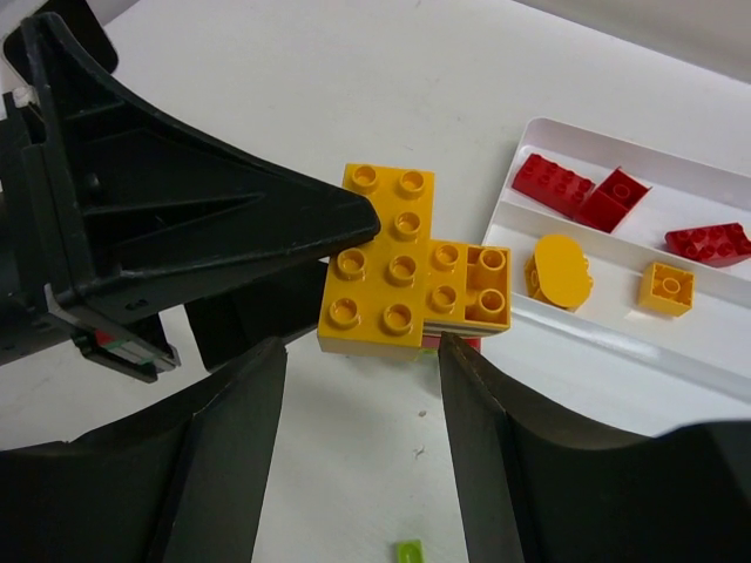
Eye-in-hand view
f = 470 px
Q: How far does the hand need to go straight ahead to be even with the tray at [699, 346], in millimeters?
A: approx. 111 mm
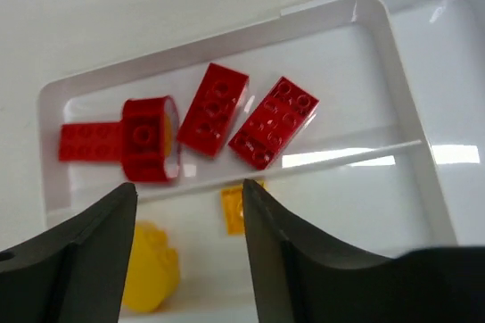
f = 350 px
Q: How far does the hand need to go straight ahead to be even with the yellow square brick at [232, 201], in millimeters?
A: approx. 42 mm
